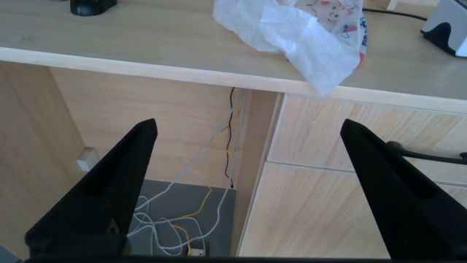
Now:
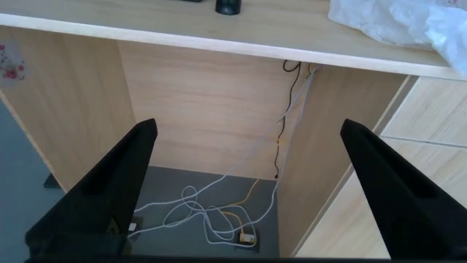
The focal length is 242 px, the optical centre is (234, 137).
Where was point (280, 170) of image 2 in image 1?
[233, 179]
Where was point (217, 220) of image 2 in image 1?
[166, 234]
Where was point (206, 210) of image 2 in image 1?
[154, 223]
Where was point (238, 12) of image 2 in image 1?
[101, 12]
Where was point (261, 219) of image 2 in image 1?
[210, 233]
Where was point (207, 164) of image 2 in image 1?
[160, 173]
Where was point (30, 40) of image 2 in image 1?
out of view
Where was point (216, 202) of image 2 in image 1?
[167, 214]
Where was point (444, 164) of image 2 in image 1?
[354, 190]
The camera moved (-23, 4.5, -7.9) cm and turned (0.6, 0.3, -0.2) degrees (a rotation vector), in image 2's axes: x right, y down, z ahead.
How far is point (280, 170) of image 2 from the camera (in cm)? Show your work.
Same point in image 1: (233, 179)
Lens distortion: small
Without the rotation = (233, 179) rotated by (-0.6, -0.3, 0.2) degrees = (232, 182)
Shift in x = 232 − 280 = -48 px
Pixels from centre = 232 − 234 = -2 px
Depth = (focal length × move right − pixels from centre × move ahead) ÷ shift = (242 × (-23) − (-2) × (-7.9)) ÷ (-48) = (-5566 − 15.8) ÷ (-48) = -5581.8 ÷ (-48) = 116.3 cm
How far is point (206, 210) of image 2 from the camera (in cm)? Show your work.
Same point in image 1: (154, 223)
Lens distortion: small
Without the rotation = (154, 223) rotated by (-0.6, -0.3, 0.2) degrees = (152, 226)
Shift in x = 152 − 206 = -54 px
Pixels from centre = 152 − 234 = -82 px
Depth = (focal length × move right − pixels from centre × move ahead) ÷ shift = (242 × (-23) − (-82) × (-7.9)) ÷ (-54) = (-5566 − 647.8) ÷ (-54) = -6213.8 ÷ (-54) = 115.1 cm
